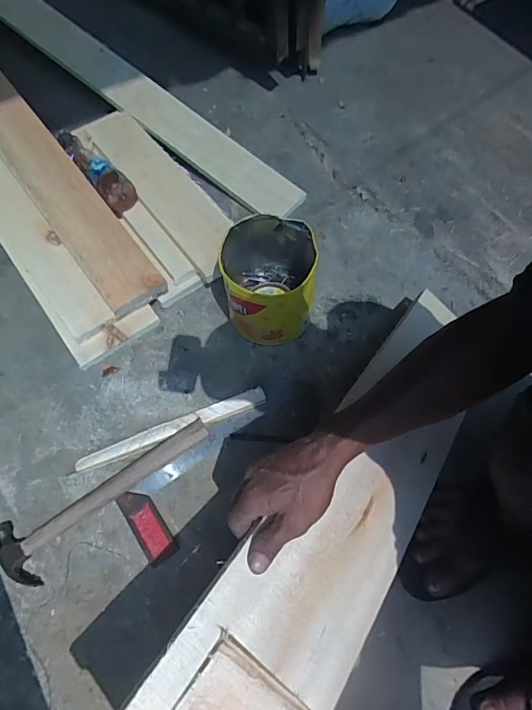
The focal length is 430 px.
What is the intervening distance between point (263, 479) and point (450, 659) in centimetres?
37.8

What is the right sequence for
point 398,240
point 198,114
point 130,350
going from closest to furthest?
point 130,350 → point 398,240 → point 198,114

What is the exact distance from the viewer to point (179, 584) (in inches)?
22.73

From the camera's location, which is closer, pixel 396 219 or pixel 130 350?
pixel 130 350

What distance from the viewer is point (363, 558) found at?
0.45m

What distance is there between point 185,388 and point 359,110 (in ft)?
2.27

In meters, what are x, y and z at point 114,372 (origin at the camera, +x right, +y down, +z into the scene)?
(-0.247, 0.029, 0.709)

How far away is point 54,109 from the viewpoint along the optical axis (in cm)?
111.5

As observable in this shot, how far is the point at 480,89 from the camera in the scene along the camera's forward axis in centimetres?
90.3

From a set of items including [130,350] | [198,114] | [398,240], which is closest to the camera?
[130,350]

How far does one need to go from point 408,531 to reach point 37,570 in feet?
1.63

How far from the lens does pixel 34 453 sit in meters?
0.66

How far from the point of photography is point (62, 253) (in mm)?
727

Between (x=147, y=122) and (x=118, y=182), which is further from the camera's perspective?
(x=147, y=122)

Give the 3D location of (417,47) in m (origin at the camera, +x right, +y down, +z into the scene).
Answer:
(0.329, -0.667, 0.941)

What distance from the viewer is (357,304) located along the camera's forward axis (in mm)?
759

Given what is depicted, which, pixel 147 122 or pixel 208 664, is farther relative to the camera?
pixel 147 122

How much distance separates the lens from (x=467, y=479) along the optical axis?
59.9 cm

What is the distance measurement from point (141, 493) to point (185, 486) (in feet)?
0.21

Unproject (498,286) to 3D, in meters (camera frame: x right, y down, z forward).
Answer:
(0.406, -0.119, 0.758)

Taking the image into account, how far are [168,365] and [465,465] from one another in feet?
1.55

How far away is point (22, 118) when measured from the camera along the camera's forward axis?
30.78 inches

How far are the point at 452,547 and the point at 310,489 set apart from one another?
11.94 inches
